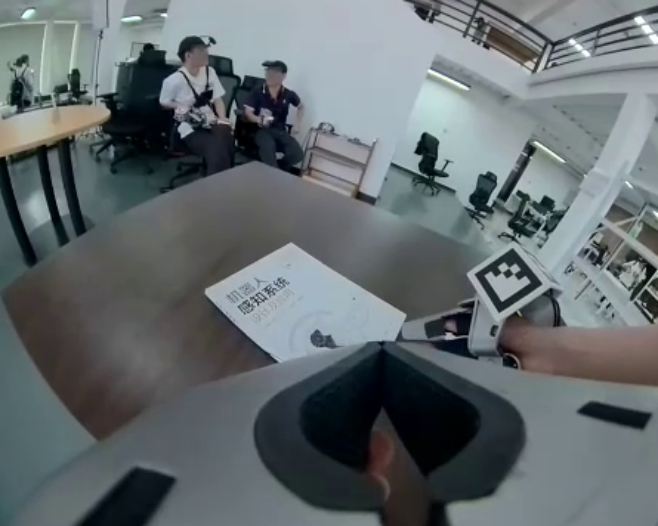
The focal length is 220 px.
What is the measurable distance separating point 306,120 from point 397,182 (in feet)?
7.95

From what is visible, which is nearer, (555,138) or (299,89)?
(299,89)

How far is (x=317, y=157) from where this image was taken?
2403 mm

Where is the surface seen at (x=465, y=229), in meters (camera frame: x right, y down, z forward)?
(2.330, -0.543, 3.349)

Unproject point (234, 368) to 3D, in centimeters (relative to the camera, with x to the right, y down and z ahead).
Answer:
(-11.8, 12.9, 26.5)

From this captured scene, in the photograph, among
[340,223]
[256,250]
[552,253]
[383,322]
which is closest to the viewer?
[383,322]

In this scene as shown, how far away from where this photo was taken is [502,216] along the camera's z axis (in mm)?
4827

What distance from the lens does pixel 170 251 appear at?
1.213 feet

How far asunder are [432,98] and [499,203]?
3.32m

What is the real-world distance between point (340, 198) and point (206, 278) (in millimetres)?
493

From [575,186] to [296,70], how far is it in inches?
287.33

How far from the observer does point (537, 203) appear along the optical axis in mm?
4127

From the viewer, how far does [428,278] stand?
1.624 feet

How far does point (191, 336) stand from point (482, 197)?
17.098 ft

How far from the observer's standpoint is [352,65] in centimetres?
179.8

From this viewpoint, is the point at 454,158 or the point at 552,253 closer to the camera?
the point at 552,253

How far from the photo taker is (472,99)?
10.823 ft

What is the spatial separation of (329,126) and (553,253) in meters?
2.65

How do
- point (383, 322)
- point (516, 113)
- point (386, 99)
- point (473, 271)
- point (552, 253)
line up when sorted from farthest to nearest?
1. point (516, 113)
2. point (386, 99)
3. point (552, 253)
4. point (383, 322)
5. point (473, 271)

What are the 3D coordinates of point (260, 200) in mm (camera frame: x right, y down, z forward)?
(-182, -161, 576)

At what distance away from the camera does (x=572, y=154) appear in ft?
10.17

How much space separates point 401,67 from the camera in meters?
1.72

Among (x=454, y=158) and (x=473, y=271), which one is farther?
(x=454, y=158)
